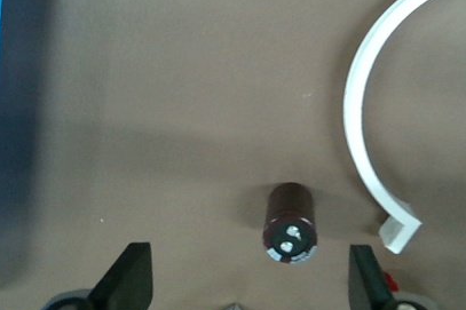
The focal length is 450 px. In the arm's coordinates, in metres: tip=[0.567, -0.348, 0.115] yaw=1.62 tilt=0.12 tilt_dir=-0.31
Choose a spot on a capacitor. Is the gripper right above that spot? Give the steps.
Capacitor: at (290, 231)
Where the gripper would land: (268, 170)
Error right in the picture ~ 0.014 m
Error up in the picture ~ -0.019 m
Picture right, in the arm's axes = (cos(yaw), sin(yaw)) = (cos(1.62), sin(1.62)) = (-0.049, 0.999)
Picture up, in the arm's axes = (-sin(yaw), cos(yaw)) = (-0.999, -0.049)
Move = error right * picture right + error up * picture up = 0.014 * (-0.049, 0.999) + (-0.019) * (-0.999, -0.049) = (0.018, 0.015) m
Goal = tip + move = (0.567, -0.348) + (0.018, 0.015) = (0.585, -0.333) m
Length of the move = sqrt(0.018**2 + 0.015**2) = 0.023 m
Lined up (within 0.02 m)? 0.023 >= 0.02, so no
